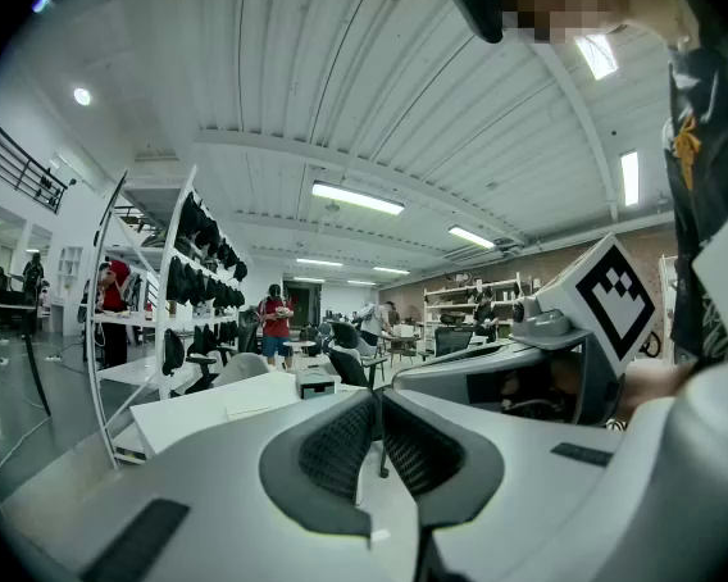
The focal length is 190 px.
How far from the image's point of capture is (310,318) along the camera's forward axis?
512.5 cm

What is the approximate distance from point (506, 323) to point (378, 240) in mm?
3359

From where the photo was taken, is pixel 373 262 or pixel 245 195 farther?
pixel 373 262

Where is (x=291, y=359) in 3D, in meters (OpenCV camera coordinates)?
(-1.274, 1.195, 3.191)

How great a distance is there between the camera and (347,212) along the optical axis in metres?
3.318

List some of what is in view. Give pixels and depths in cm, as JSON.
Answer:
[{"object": "case", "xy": [315, 383], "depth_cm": 76.7}]

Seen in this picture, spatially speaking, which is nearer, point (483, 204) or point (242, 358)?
point (242, 358)

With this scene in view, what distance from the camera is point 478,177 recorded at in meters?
2.133

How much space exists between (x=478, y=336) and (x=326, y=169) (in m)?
3.539

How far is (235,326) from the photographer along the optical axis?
2286 mm

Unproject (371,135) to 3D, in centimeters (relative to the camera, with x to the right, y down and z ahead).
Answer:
(5.6, -163.2, 171.5)

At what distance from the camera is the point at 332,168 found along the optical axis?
1.987m

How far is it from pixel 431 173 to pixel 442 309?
339.0cm

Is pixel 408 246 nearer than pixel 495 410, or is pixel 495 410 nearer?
pixel 495 410

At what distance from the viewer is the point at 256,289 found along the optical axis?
4.712 m

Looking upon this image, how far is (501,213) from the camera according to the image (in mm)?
2854

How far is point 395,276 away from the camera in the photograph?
17.450 ft

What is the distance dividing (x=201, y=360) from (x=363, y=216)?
318.9cm
